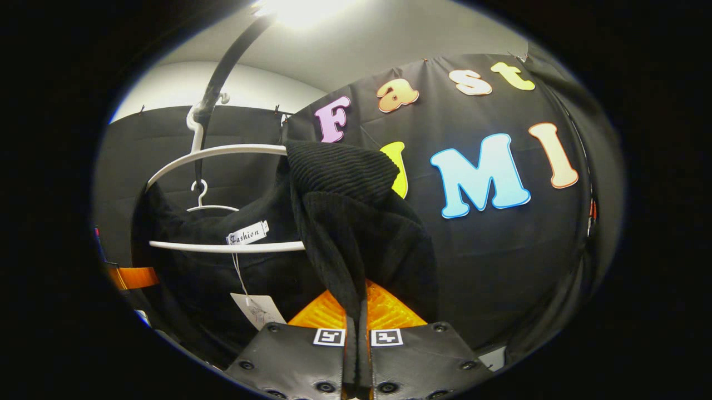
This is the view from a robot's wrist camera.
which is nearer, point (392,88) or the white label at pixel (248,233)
The white label at pixel (248,233)
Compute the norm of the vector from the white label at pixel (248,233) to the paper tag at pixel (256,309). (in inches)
Around 3.6 in
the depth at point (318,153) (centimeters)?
Around 11.5 cm
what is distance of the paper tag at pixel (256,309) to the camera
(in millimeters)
Around 129 mm
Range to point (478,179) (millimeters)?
Around 553 mm
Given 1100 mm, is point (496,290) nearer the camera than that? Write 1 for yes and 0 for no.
1
